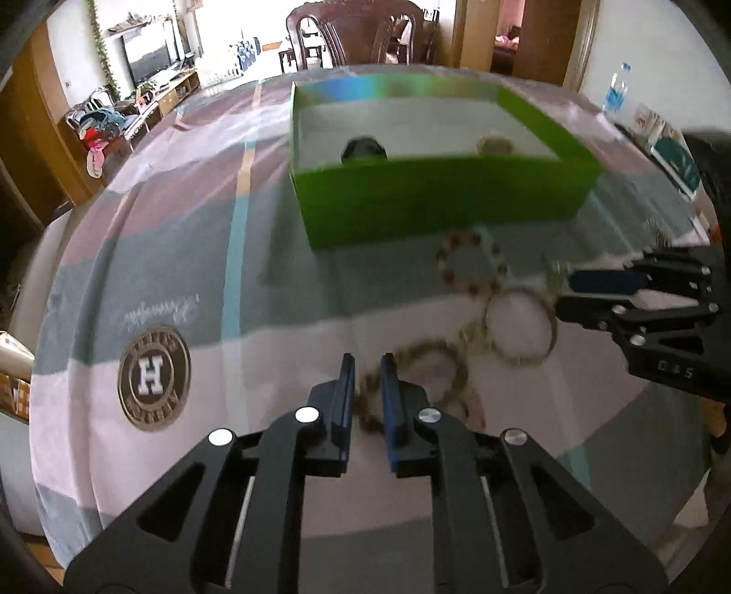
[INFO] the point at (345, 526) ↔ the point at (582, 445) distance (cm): 16
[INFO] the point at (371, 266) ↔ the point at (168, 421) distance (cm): 19
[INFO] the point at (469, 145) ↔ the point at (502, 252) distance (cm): 17
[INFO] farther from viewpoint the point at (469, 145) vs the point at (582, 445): point at (469, 145)
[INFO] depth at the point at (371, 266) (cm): 20
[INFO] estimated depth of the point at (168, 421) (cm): 14
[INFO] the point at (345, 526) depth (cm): 11
